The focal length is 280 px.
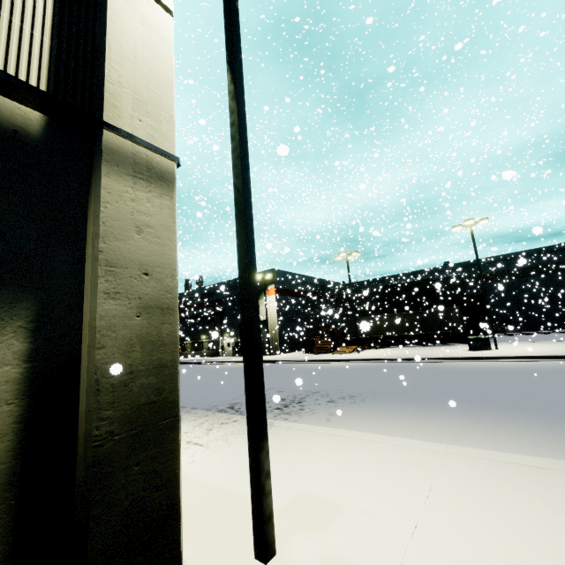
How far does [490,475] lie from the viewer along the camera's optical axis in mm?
4332

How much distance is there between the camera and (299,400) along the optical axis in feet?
37.3

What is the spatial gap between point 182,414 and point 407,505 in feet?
26.0

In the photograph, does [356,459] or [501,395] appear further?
[501,395]

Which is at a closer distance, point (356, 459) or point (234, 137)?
point (234, 137)

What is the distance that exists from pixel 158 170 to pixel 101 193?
859mm

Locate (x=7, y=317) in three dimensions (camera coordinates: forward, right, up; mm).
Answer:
(2469, -2403, -305)

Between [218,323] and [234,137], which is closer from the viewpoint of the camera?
[234,137]

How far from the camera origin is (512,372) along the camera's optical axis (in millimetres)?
13445

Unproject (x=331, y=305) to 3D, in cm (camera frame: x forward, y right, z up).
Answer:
(4834, 838, -385)

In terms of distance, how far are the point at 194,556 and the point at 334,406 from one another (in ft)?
24.7

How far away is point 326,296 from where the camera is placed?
4741 cm

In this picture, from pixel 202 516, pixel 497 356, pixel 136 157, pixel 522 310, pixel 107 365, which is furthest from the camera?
pixel 522 310

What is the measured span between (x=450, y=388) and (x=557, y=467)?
737cm

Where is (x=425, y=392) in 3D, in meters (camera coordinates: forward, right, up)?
(10.93, 5.55, -4.25)

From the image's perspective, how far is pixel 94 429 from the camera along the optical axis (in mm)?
2652

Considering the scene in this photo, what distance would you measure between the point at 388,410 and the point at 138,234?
890 cm

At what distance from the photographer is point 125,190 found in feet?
10.8

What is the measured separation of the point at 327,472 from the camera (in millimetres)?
4820

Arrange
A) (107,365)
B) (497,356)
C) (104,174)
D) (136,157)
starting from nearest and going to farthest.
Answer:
(107,365)
(104,174)
(136,157)
(497,356)

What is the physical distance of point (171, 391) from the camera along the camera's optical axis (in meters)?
3.31

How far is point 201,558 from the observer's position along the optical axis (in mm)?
3156

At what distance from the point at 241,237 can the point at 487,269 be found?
157 ft
